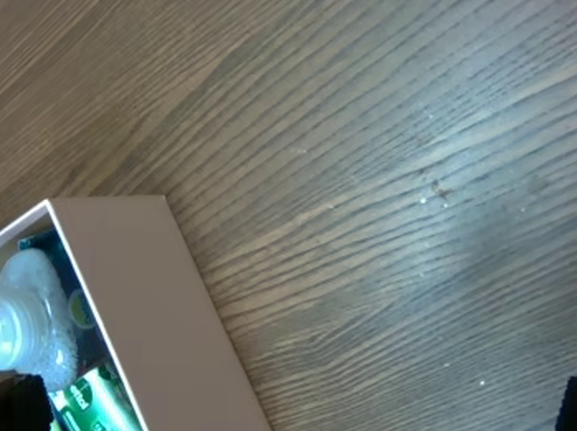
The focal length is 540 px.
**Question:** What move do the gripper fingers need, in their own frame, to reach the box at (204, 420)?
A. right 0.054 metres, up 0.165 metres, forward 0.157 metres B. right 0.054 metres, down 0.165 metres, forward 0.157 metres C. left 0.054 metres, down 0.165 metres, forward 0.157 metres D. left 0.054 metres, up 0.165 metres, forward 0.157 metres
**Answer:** C.

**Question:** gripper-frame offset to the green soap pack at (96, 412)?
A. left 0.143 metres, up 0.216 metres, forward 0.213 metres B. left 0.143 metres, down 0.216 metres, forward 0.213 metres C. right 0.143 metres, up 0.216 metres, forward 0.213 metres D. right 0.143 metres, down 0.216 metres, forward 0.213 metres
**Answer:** B.

